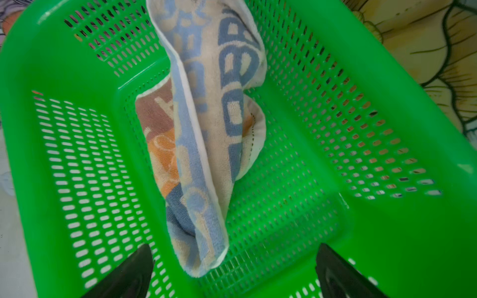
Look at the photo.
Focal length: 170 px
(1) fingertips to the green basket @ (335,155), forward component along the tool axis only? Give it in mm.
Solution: 86 mm
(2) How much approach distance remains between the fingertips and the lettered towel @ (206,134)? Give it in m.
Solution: 0.078 m
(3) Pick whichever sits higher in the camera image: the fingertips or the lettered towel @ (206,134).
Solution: the lettered towel @ (206,134)
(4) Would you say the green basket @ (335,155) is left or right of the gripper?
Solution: right
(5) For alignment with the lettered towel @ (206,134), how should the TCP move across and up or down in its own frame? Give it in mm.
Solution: left: 22 mm, up: 38 mm
